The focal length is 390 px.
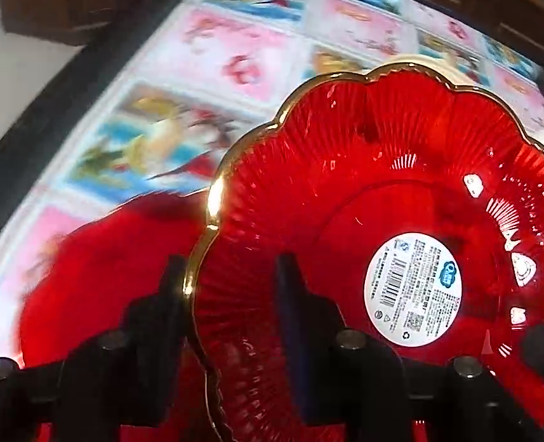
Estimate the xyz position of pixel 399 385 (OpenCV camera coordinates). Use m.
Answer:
(0.025, 0.033, 0.070)

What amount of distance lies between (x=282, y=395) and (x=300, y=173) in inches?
2.89

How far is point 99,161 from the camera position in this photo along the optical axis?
274 millimetres

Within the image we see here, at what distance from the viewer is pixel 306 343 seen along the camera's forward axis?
0.276ft

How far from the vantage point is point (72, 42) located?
1345 millimetres

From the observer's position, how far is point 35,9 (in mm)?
1212

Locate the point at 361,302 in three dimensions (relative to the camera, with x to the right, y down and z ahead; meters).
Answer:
(0.032, 0.030, 0.138)

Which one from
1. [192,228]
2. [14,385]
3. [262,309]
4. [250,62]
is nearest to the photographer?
[14,385]

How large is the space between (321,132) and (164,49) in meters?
0.291

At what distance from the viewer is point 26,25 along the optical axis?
50.41 inches

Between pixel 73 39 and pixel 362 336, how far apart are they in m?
1.680

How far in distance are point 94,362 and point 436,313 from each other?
0.121 metres

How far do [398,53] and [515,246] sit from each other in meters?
0.380

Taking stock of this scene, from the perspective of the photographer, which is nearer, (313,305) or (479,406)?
(479,406)

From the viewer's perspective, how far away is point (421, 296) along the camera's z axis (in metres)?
0.141

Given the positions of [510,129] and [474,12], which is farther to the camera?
[474,12]

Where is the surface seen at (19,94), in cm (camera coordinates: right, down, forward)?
(-93.0, -44.5, 117.5)

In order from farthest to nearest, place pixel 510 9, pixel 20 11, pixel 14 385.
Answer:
pixel 20 11 > pixel 510 9 > pixel 14 385

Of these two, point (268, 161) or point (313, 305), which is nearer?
point (313, 305)

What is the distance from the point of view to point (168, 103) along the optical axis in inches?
12.56

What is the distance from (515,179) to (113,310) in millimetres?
209

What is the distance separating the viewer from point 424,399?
7.2 centimetres

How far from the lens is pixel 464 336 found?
5.53 inches
